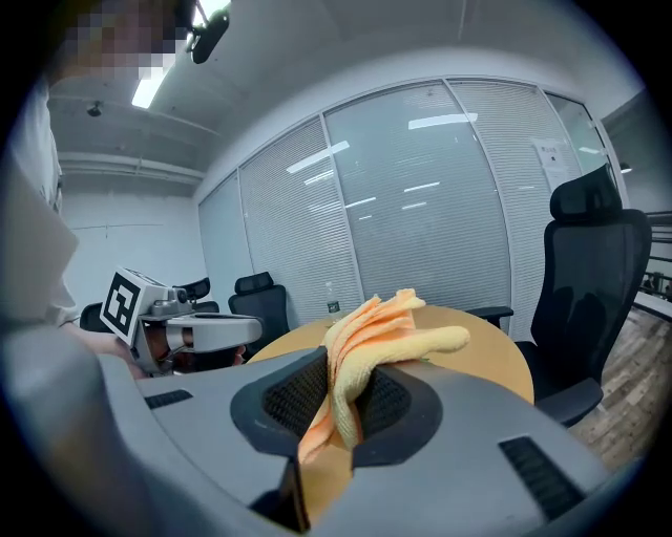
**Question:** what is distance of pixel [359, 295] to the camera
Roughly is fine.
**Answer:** 1174 millimeters.

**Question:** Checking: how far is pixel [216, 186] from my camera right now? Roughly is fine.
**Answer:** 1710 millimeters.

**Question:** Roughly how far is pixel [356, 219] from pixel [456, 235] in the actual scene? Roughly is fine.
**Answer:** 699 millimeters.

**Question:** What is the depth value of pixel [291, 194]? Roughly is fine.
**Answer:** 1294 millimeters.

